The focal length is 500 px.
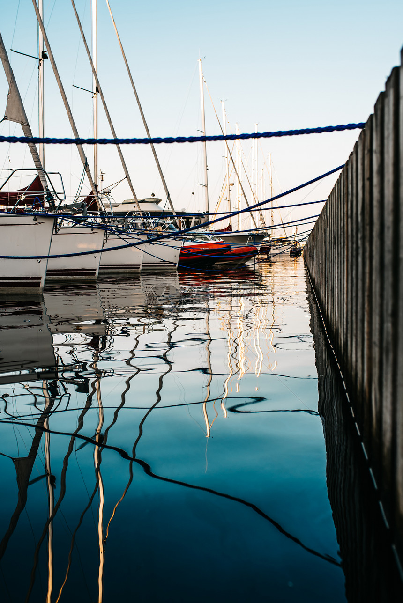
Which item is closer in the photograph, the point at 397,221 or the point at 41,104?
the point at 397,221

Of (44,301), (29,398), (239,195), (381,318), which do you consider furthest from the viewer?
(239,195)

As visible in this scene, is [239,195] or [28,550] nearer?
[28,550]

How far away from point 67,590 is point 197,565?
49 centimetres

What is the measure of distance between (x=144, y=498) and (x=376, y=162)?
204 cm

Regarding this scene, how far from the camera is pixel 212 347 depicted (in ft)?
21.6

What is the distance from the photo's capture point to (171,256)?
89.5ft

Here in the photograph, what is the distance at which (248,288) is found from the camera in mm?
17328

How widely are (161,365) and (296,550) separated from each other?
11.7ft

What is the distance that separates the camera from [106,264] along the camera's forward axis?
25078 millimetres

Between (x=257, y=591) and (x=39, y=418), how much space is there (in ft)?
7.83

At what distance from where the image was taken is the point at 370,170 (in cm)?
274

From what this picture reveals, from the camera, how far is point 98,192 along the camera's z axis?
18.7 m

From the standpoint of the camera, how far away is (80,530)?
222 centimetres

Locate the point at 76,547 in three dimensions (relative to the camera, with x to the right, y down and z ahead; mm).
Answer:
(-522, 1028, 2084)

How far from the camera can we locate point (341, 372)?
485 centimetres

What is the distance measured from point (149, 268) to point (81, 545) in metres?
26.5

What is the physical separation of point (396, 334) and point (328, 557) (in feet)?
3.03

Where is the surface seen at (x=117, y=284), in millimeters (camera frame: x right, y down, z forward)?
(-3242, -659, 19281)

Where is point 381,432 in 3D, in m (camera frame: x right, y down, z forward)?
(0.82, 0.60, 2.29)

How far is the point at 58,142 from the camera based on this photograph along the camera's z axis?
5.19 metres

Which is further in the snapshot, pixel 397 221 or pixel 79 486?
pixel 79 486

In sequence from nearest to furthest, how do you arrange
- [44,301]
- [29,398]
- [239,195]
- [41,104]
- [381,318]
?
[381,318] → [29,398] → [44,301] → [41,104] → [239,195]
